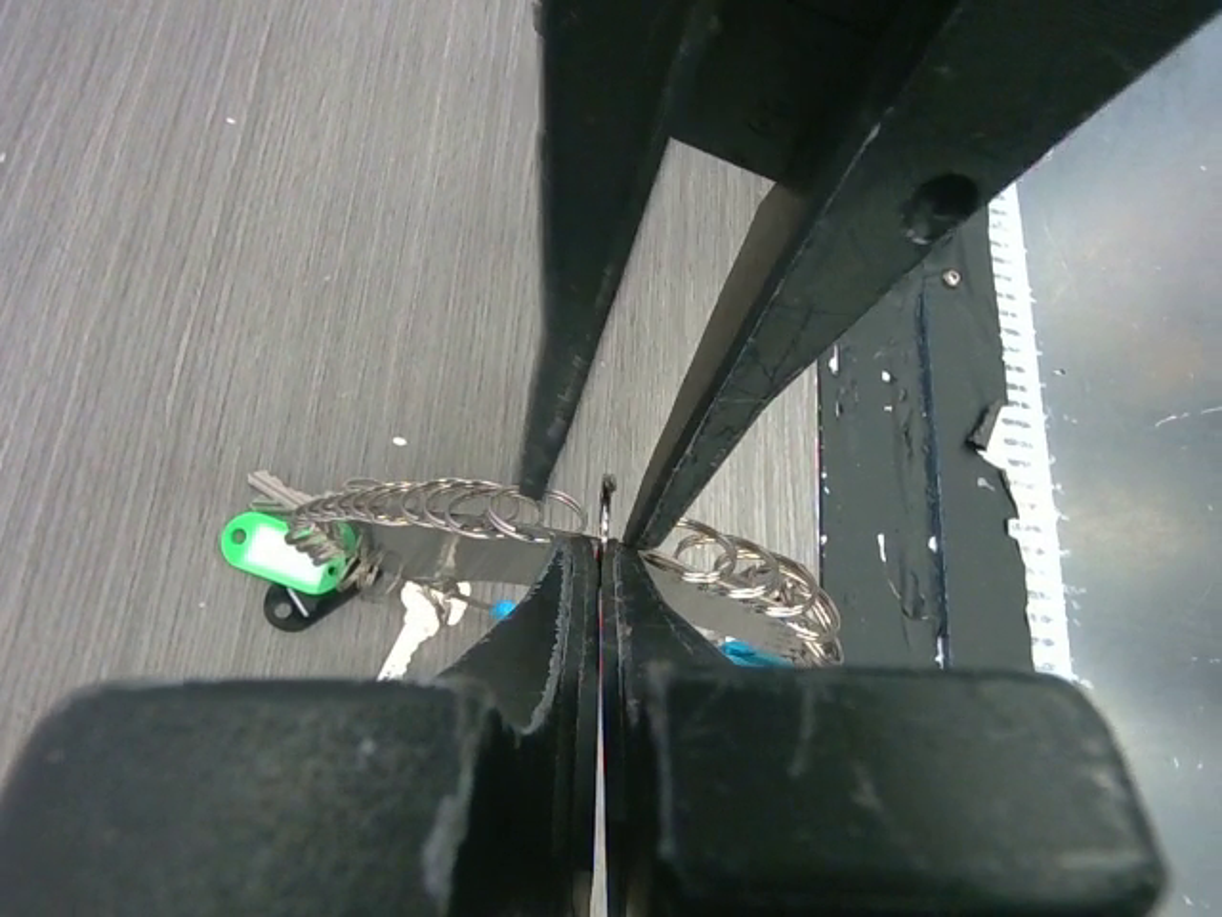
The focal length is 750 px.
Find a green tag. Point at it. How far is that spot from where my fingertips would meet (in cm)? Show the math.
Where the fingertips would meet: at (595, 554), depth ≈ 14.9 cm
Green tag: at (256, 549), depth ≈ 26.9 cm
Forward = object depth - fingertip depth = 26.9 - 14.9 = 12.0 cm
Right of the fingertips ≈ -12.5 cm
Down from the fingertips ≈ 1.3 cm
Distance = √(forward² + right² + down²) = √(12.0² + (-12.5)² + 1.3²) = 17.4 cm
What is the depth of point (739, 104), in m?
0.093
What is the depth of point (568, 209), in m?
0.104
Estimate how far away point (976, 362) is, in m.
0.386
